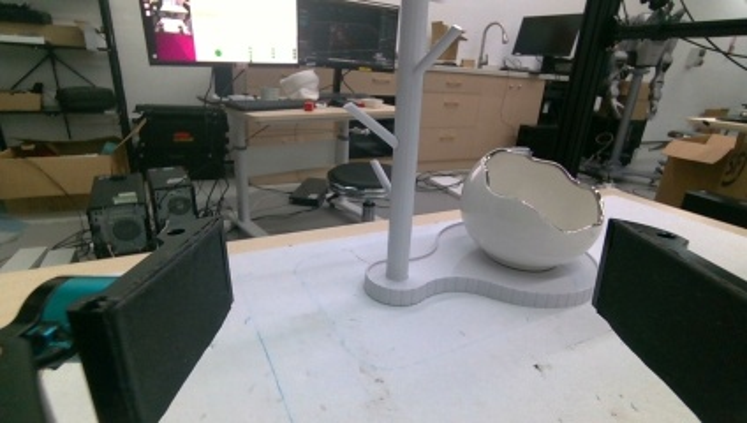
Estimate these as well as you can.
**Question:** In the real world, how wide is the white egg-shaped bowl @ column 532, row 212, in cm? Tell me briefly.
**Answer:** Side to side, the width of the white egg-shaped bowl @ column 532, row 212 is about 12.4cm.

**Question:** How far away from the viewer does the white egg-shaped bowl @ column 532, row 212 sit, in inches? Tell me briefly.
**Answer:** The white egg-shaped bowl @ column 532, row 212 has a depth from the camera of 12.8in.

